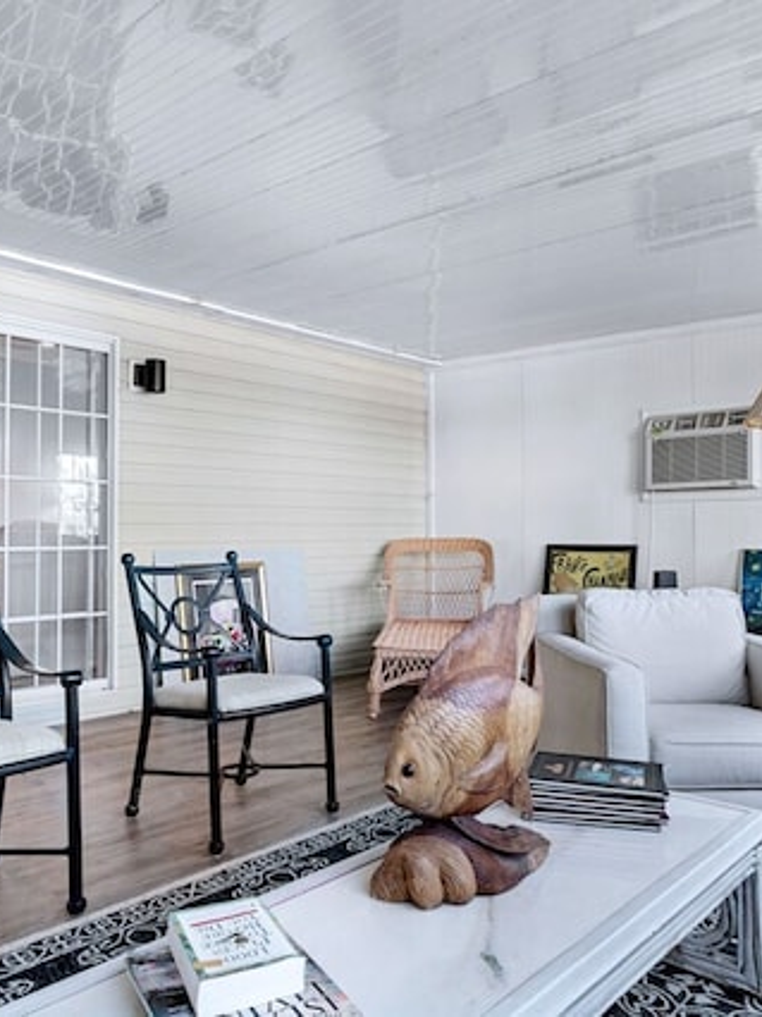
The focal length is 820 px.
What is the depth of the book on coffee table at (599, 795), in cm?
182.2
